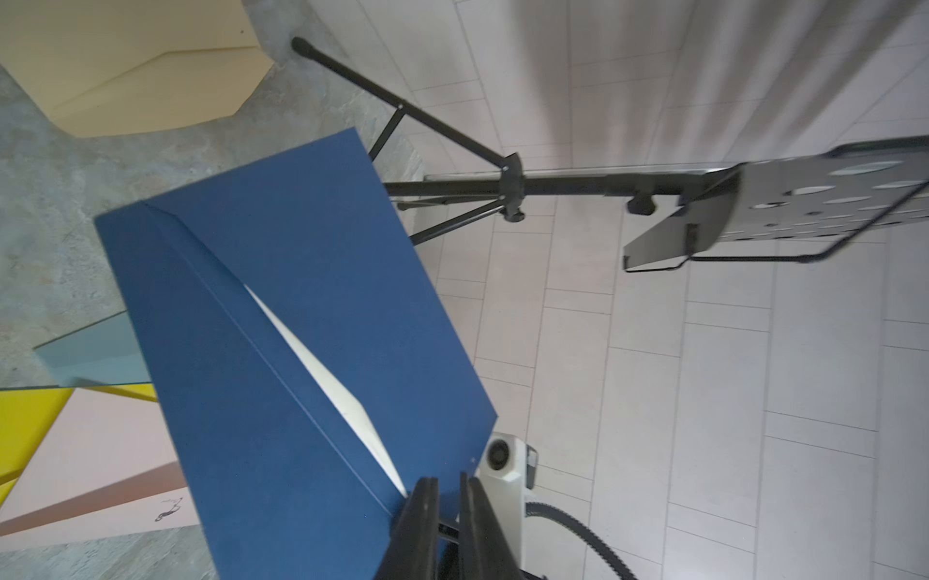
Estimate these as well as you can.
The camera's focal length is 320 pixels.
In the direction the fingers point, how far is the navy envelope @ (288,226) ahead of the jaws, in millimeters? Approximately 84 mm.
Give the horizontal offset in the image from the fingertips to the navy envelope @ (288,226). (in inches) Left 2.9 in.
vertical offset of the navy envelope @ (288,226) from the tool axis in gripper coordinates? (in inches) Up 2.0 in.
